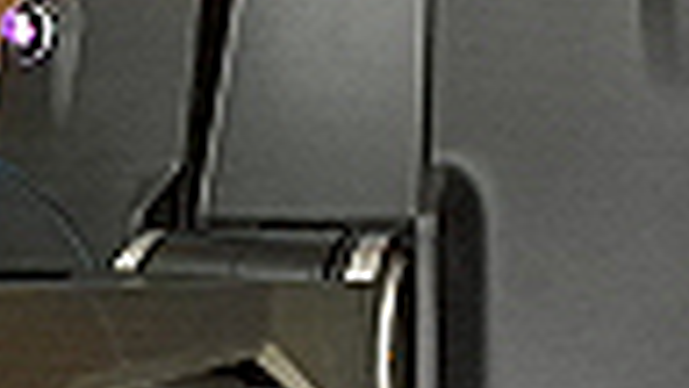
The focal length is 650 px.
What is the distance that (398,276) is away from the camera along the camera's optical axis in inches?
13.75

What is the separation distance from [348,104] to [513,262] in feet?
0.54

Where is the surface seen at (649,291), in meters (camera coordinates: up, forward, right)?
(-0.056, 0.397, 0.175)

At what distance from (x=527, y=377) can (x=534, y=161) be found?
0.13m

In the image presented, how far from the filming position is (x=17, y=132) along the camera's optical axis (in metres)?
0.54

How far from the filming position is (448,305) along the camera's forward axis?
409mm

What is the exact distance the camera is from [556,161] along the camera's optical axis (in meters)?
0.41

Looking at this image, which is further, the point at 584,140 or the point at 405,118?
the point at 405,118

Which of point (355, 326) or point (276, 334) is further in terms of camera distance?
point (355, 326)

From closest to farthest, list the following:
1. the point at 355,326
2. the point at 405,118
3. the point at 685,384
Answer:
the point at 355,326
the point at 685,384
the point at 405,118

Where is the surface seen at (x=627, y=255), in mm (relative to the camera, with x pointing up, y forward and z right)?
(-35, 401, 165)

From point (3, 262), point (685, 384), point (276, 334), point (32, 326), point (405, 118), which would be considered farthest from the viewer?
point (3, 262)

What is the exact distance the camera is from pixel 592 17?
1.347 feet

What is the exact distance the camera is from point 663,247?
39.8 centimetres

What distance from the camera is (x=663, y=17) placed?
39.8 centimetres

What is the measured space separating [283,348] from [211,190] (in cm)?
24.0

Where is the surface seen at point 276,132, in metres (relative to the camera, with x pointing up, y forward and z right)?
(0.047, 0.490, -0.053)

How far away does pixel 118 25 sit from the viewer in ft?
1.72

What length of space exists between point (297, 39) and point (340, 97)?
6.5 centimetres

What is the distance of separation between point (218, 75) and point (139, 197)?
4.57 inches

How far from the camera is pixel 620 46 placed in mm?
404

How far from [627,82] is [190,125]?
29.9cm

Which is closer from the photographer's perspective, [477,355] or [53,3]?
[477,355]
